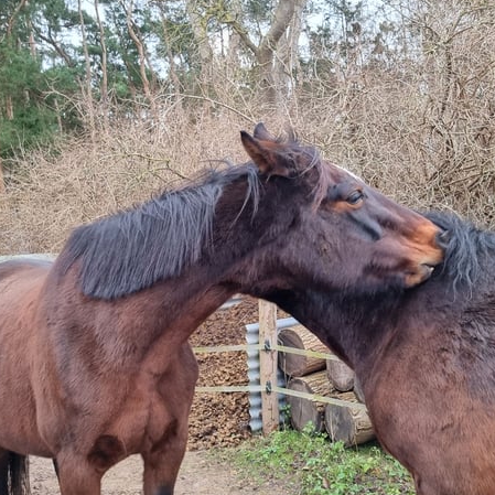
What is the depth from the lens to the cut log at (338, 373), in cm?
452.0
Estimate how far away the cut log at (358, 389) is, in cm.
436.7
